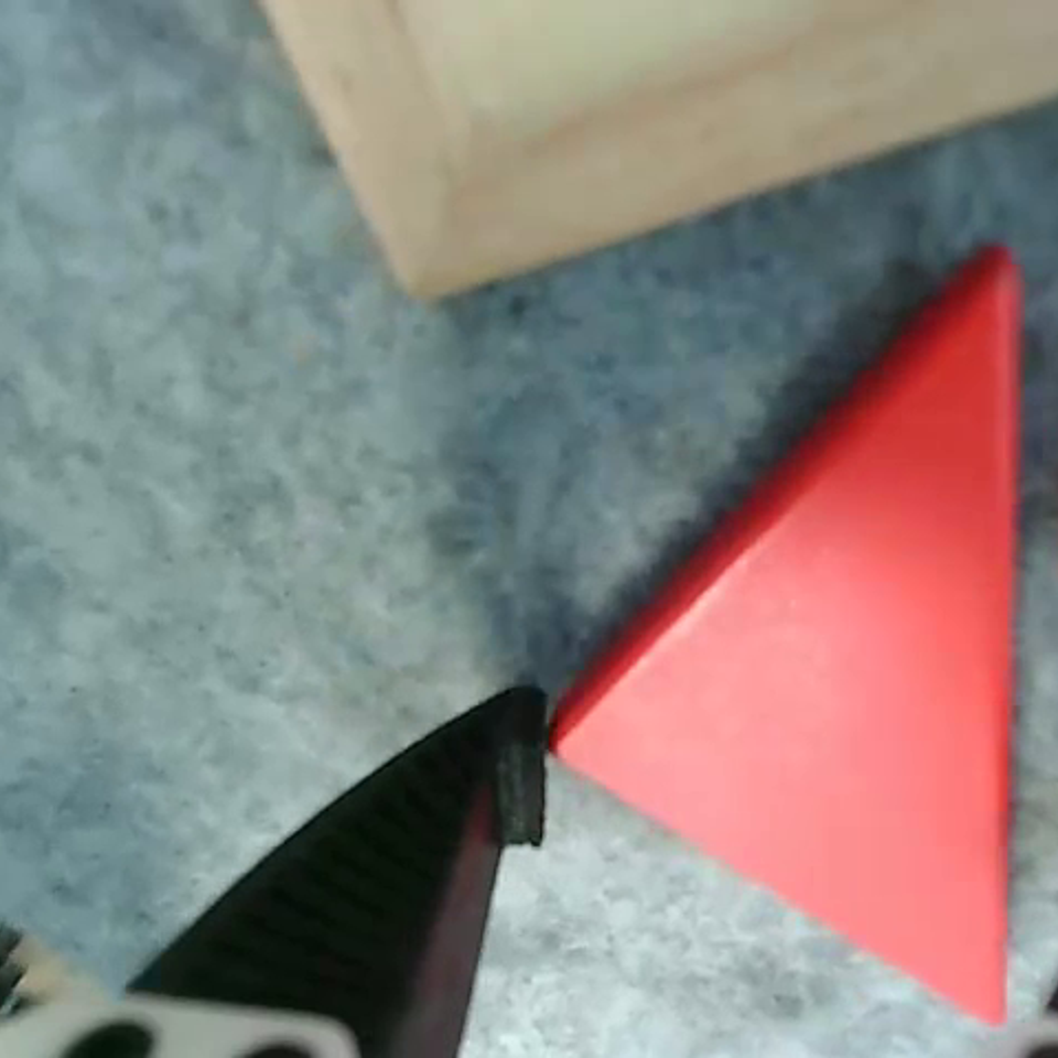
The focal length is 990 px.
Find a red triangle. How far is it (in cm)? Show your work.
Location: (801, 706)
Opposite edges: (634, 626), (1010, 635)
Apparent size = √((1010 − 634)² + (635 − 626)²) = 376 px
Physical size ≈ 3.6 cm
Depth = focal length × physical size / apparent size = 990 × 3.6 / 376 = 9.5 cm
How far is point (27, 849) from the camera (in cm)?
15.6
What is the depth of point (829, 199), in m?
0.081
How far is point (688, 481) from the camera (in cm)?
9.7
